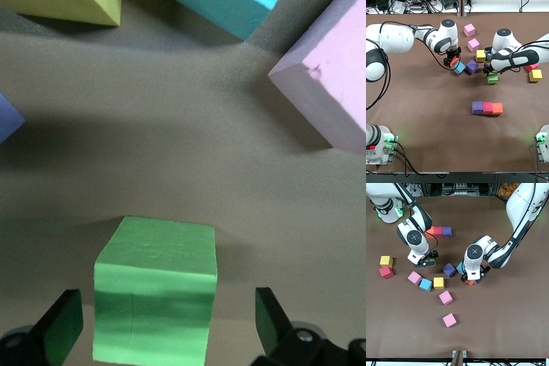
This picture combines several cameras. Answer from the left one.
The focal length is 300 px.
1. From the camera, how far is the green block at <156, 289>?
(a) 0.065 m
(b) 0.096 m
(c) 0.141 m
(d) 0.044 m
c
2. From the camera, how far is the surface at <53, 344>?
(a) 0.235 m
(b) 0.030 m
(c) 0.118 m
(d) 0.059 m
c
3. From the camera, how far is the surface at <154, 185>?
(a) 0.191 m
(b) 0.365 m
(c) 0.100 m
a
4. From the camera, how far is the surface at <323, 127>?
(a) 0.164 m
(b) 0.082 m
a
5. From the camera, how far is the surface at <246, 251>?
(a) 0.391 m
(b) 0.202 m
b
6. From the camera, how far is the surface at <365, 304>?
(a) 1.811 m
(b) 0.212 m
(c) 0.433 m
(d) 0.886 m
b
